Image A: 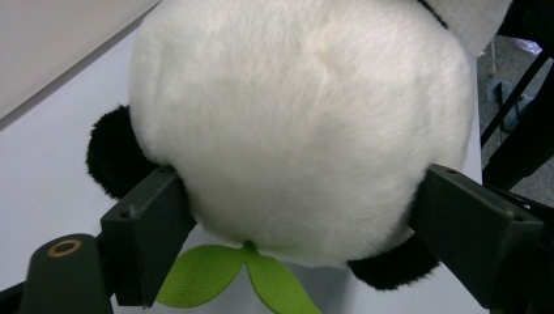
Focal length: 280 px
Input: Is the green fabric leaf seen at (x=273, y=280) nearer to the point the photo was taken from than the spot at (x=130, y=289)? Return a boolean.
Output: False
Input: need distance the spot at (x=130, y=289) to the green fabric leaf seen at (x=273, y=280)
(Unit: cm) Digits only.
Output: 3.9
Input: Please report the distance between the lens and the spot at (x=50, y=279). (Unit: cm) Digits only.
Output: 4.9
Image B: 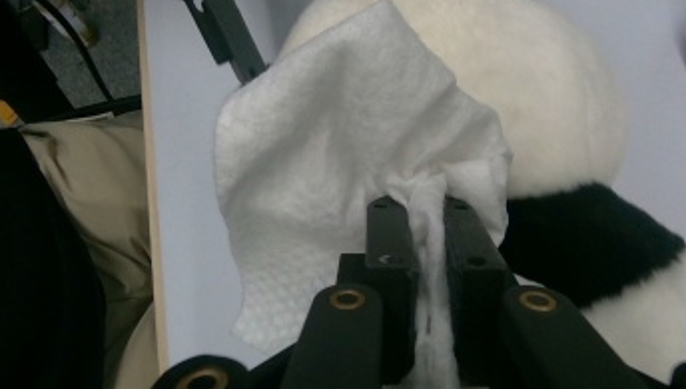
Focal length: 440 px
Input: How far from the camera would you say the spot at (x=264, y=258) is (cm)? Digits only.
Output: 11.3
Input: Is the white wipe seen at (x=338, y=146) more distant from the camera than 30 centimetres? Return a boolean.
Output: False
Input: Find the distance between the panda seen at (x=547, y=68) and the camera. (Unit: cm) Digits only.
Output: 13.9
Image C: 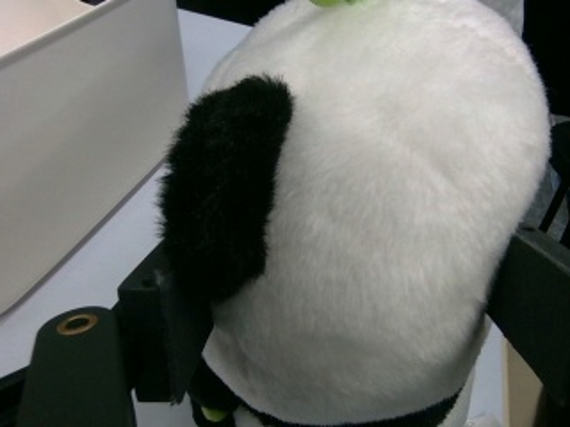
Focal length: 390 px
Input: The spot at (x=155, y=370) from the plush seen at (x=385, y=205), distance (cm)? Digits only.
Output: 5.8
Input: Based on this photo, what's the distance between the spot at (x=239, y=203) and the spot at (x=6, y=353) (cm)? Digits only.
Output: 24.1
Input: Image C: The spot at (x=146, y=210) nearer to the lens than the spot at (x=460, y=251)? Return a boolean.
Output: False
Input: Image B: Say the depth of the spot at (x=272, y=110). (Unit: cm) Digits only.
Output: 9.6
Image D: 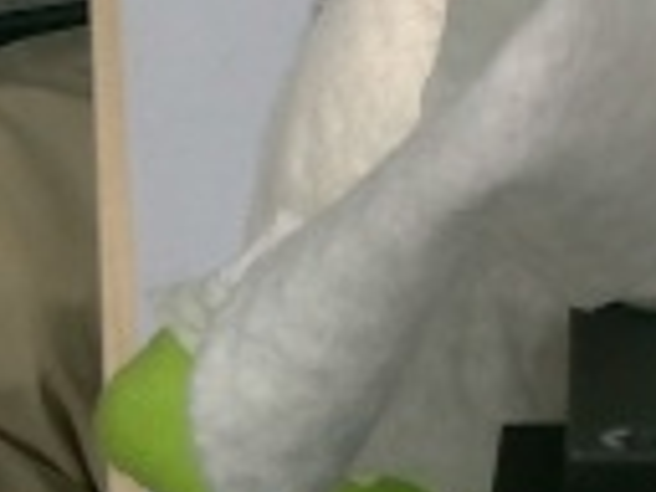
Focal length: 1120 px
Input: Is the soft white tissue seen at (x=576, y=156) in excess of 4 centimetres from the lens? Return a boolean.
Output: True
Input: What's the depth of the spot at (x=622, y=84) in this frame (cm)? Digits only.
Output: 8.0
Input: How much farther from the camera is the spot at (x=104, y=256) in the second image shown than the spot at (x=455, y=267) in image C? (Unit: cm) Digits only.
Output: 26.5
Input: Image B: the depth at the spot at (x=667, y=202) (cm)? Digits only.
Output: 21.7
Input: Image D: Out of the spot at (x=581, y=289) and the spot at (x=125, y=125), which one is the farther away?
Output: spot at (x=125, y=125)
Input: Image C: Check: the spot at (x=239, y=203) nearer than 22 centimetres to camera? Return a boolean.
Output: True
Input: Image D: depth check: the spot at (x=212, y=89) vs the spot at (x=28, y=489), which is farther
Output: spot at (x=28, y=489)
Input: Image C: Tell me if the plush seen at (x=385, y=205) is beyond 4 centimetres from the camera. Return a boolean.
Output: True
